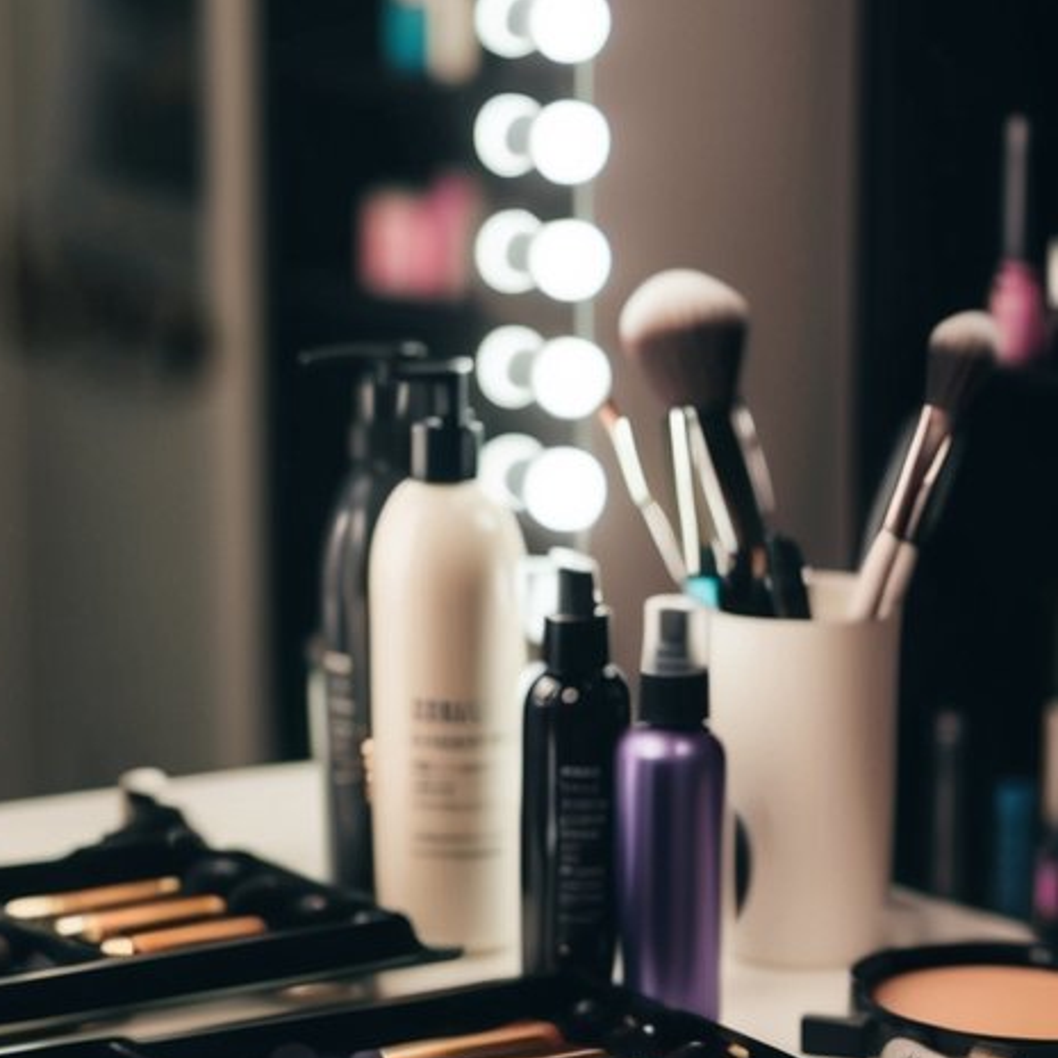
1. From the purple bottle seen at (670, 820), how far is the white cup seen at (811, 772)?
0.09 m
2. Find the distance between the white lotion bottle seen at (447, 679) and the black spray bottle seen at (351, 588).
0.06 m
3. How far off is the white cup seen at (811, 772) from whoever took this picture?
1.50 m
4. How far into the scene is the black spray bottle seen at (351, 588), counting from the camera?
1.52 m
5. Find the depth of the purple bottle seen at (670, 820).
1.42 m
6. Tell which is farther away: the point at (1045, 321) or the white lotion bottle seen at (447, 679).
The point at (1045, 321)
